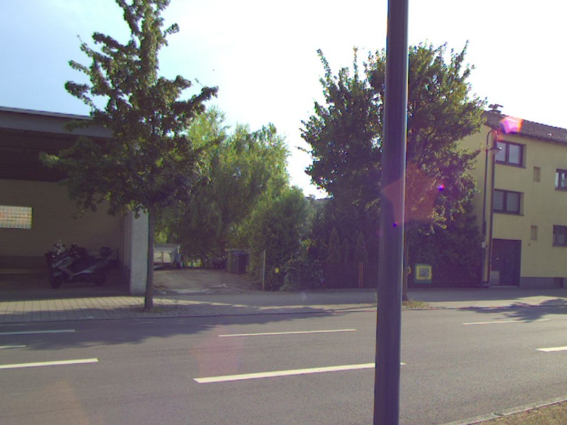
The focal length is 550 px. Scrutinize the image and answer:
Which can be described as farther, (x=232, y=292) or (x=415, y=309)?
(x=232, y=292)

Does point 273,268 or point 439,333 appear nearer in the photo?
point 439,333

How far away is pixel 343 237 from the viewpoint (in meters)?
22.3

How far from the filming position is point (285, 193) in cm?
2615

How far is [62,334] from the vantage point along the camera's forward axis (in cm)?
996

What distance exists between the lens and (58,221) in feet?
115

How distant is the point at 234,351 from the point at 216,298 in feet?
26.6

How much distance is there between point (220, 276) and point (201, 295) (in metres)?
5.39

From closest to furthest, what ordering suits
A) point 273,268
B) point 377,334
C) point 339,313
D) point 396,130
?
point 396,130 < point 377,334 < point 339,313 < point 273,268

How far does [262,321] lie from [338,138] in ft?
22.1

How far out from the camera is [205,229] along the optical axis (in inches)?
1167

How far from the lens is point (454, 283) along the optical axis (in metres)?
24.0

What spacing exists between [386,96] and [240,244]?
2693cm

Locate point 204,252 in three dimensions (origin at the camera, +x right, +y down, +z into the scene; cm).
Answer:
(-431, 213, 3117)

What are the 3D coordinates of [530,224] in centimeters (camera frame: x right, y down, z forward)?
(1217, 52, 2619)

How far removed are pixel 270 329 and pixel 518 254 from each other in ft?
61.4

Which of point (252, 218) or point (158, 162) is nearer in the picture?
point (158, 162)

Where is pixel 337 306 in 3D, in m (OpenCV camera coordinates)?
(1.54, 2.55, 15.46)

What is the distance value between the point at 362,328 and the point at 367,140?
9.64 metres

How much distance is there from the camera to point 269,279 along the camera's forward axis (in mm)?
23265

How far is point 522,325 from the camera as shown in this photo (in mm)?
11659

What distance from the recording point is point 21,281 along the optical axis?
19725mm

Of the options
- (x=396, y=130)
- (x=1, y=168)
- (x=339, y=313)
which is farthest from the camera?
(x=1, y=168)
